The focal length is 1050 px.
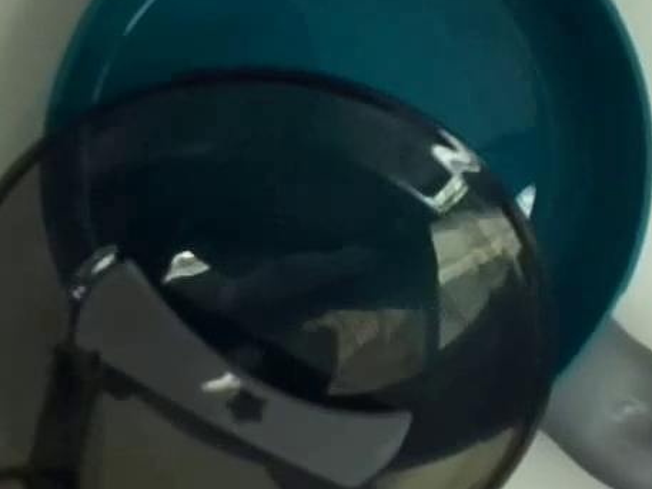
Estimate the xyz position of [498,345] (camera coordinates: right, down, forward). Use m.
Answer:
(0.030, 0.018, 0.193)

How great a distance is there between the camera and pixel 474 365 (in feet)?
0.635

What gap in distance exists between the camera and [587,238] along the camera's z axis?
8.45 inches

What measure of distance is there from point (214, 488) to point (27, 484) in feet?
0.276

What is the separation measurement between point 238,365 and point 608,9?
95 mm

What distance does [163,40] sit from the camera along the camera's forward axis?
0.671 feet

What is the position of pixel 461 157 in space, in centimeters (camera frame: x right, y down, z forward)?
(2.2, -1.5, 18.2)

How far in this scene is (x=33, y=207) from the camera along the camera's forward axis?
180mm

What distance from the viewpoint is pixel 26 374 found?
196 mm

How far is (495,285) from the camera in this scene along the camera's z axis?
0.189 meters

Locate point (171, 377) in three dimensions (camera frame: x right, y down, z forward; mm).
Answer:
(-27, 23, 181)

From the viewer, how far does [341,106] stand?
17.8cm

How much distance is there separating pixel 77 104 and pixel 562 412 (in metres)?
0.113

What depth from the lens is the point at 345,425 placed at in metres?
0.188

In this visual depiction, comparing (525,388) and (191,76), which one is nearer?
(191,76)

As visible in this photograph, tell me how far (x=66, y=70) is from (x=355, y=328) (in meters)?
0.069

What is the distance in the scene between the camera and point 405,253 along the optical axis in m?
0.184

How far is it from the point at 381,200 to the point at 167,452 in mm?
60
